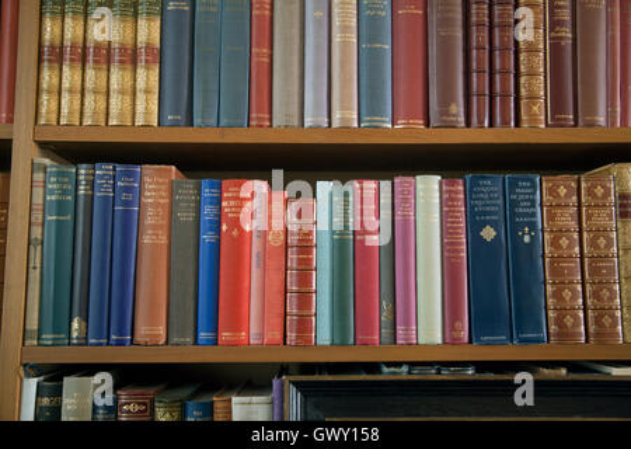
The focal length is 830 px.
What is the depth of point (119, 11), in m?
0.964
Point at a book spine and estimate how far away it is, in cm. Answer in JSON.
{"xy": [124, 253], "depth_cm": 93.9}
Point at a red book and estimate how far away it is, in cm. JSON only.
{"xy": [234, 263], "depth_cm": 94.5}
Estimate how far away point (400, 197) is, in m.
0.952
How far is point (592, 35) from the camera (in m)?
0.959
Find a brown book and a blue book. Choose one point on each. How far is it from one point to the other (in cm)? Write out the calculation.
Brown book: at (153, 254), depth ≈ 94.2 cm
Blue book: at (101, 254), depth ≈ 93.7 cm
Difference across the image ≈ 5.7 cm
Depth difference = 94.2 − 93.7 = 0.5 cm
Total distance = √(difference across the image² + depth difference²) = √(5.7² + 0.5²) = 5.7 cm
